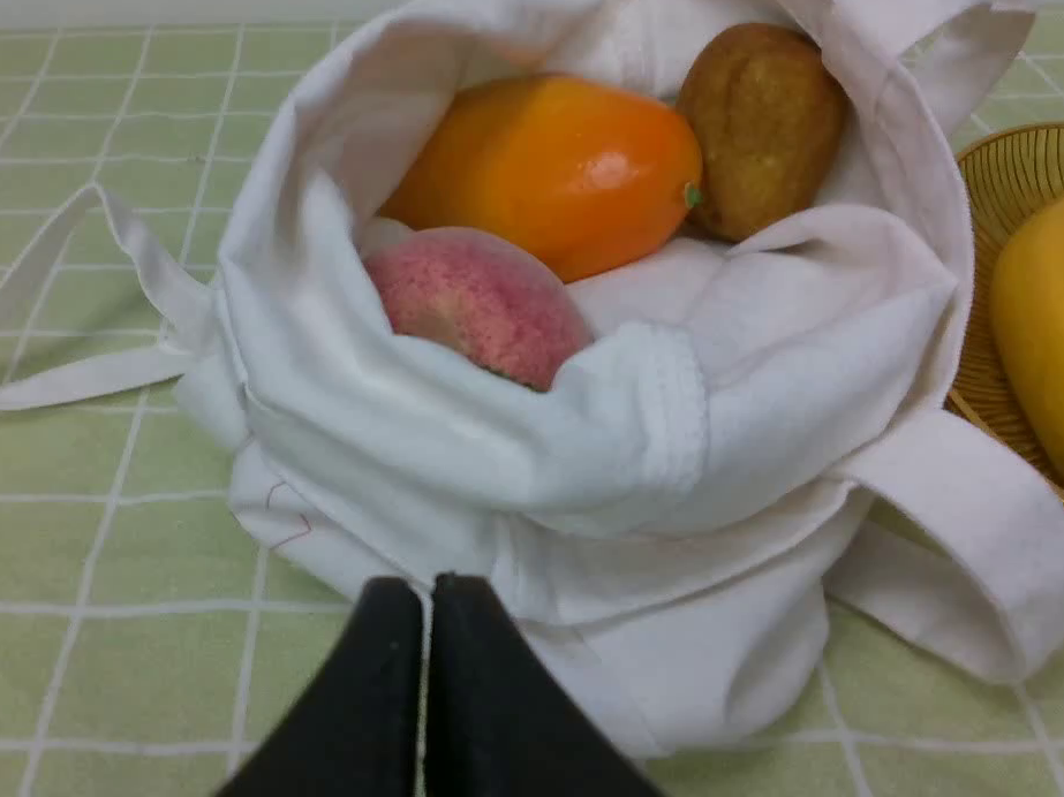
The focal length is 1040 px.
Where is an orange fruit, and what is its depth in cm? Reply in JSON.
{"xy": [560, 156], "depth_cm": 30.1}
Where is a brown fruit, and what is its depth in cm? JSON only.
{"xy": [764, 104], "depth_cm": 30.3}
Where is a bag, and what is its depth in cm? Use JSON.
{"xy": [653, 495], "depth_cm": 20.1}
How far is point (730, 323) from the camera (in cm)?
27.8
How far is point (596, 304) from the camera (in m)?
0.304
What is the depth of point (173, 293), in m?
0.339
